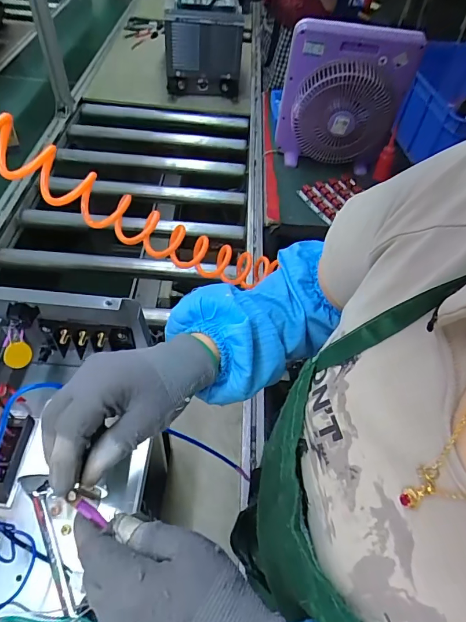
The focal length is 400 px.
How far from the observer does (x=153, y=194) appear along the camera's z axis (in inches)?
44.18

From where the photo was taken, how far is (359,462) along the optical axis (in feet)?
0.784

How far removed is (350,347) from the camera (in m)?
0.267

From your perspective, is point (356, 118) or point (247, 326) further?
point (356, 118)

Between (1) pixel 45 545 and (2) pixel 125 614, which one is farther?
(1) pixel 45 545

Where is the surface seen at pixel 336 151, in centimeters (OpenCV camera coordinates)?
(27.9, -43.1, 107.7)

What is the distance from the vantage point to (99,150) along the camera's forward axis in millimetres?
1207

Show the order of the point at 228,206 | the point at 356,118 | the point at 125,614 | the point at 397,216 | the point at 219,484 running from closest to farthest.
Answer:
the point at 125,614 < the point at 397,216 < the point at 219,484 < the point at 356,118 < the point at 228,206

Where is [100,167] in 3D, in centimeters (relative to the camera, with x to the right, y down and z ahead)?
(-40.5, -43.9, 122.3)

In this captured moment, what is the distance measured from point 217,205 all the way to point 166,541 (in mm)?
1011

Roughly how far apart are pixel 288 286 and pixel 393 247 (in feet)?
0.442

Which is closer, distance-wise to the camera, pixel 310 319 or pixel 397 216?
pixel 397 216

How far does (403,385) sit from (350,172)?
1008 millimetres

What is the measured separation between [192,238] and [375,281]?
2.639 ft

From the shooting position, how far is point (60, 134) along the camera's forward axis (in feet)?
4.155

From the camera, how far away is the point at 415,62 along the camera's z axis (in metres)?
0.946

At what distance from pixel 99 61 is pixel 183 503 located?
1.616 meters

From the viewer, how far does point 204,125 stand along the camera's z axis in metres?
1.381

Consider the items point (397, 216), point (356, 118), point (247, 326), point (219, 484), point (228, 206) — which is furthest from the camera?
point (228, 206)

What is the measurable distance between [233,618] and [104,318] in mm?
276

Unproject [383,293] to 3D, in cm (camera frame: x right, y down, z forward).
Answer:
(9.9, -1.1, 26.1)

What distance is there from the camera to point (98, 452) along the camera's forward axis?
0.272 meters

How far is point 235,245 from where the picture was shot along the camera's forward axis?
104.0cm
